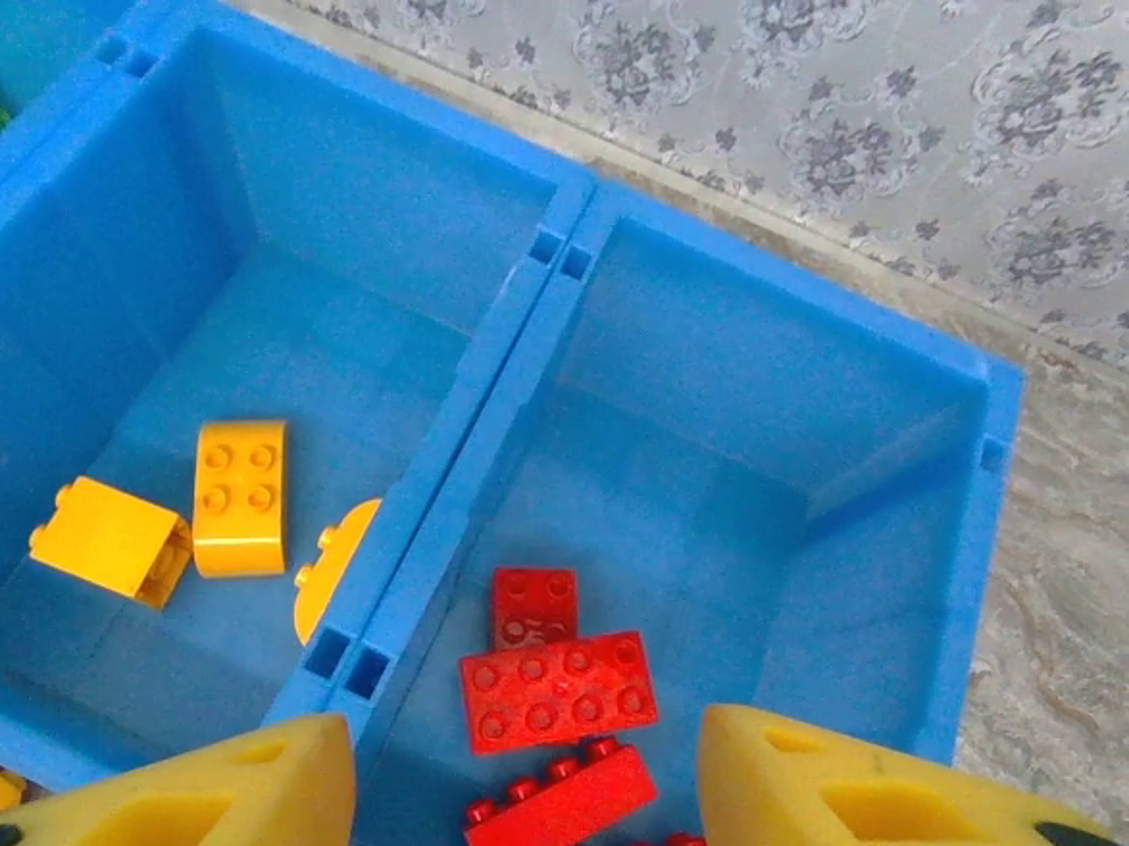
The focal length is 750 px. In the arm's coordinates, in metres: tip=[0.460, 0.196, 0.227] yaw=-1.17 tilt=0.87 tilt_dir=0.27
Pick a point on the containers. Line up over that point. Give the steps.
Containers: pixel (460, 416)
Going straight down, the gripper lands at: (448, 781)
Error right in the image ≈ -0.004 m
Error up in the image ≈ 0.092 m
Image right, in the arm's axes = (cos(yaw), sin(yaw)) = (cos(-1.17), sin(-1.17)) = (0.390, -0.921)
Image up, in the arm's axes = (-sin(yaw), cos(yaw)) = (0.921, 0.390)
Move = error right × image right + error up × image up = -0.004 × (0.390, -0.921) + 0.092 × (0.921, 0.390) = (0.083, 0.040) m
Goal = tip + move = (0.460, 0.196) + (0.083, 0.040) = (0.543, 0.236) m
Length of the move = √(0.083² + 0.040²) = 0.092 m
Lined up already (within 0.02 m)? 0.092 ≥ 0.02, so no
